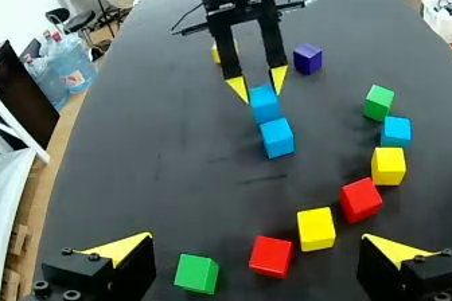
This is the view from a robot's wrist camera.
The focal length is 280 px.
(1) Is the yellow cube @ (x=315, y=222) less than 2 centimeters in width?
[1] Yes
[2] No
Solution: [2] No
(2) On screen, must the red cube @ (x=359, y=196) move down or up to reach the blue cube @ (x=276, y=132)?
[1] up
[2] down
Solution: [1] up
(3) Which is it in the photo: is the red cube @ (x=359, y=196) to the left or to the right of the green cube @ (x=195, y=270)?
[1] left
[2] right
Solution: [2] right
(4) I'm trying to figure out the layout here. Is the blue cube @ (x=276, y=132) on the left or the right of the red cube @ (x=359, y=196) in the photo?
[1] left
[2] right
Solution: [1] left
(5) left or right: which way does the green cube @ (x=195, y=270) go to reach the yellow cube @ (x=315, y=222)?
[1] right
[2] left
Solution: [1] right
